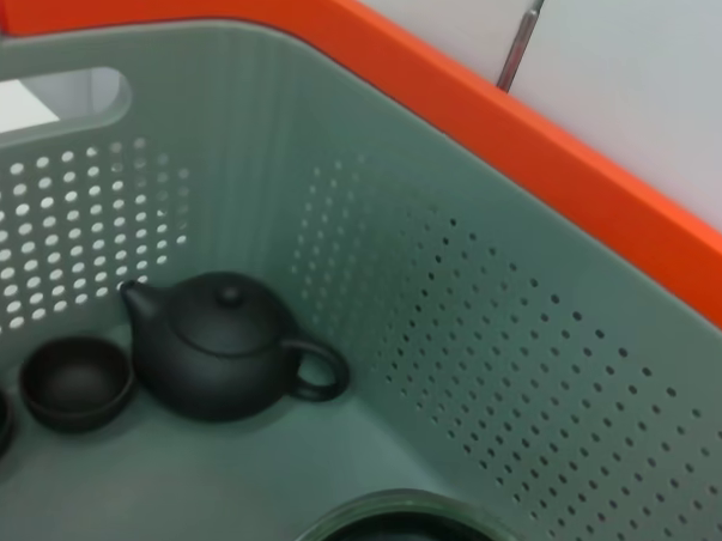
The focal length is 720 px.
Judging by eye, the surface at (x=152, y=304) is 34.4 centimetres from the camera.
Judging by eye, the surface at (x=459, y=105) is 26.7 centimetres from the camera.
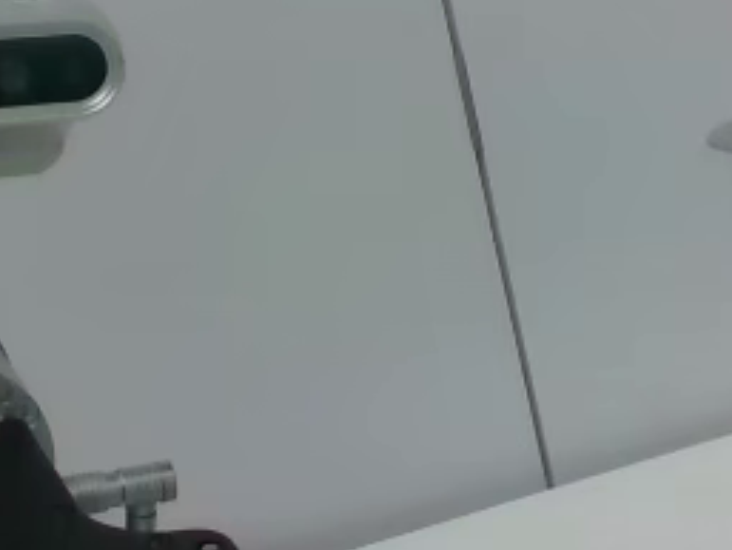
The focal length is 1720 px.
Judging by eye, the surface at (x=619, y=463) is 87.3 centimetres from the camera.
Judging by eye, the surface at (x=306, y=360) is 83.5 centimetres from the camera.
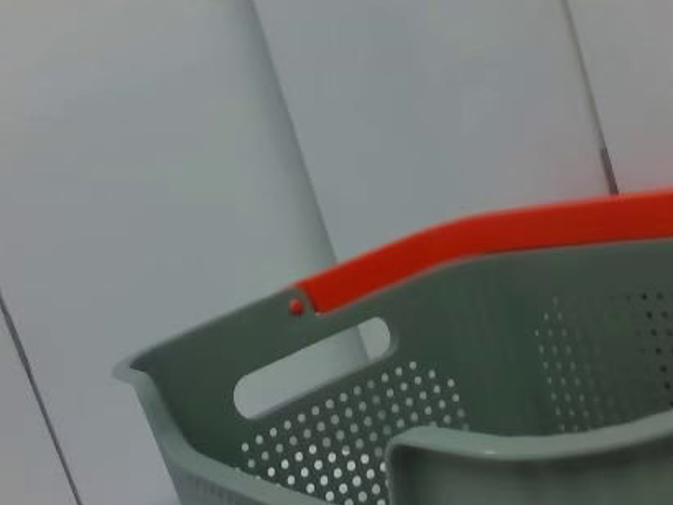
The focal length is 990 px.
Judging by eye, the surface at (x=665, y=375) is 54.0 centimetres from the camera.
Judging by eye, the surface at (x=478, y=413) is 63.5 centimetres from the camera.
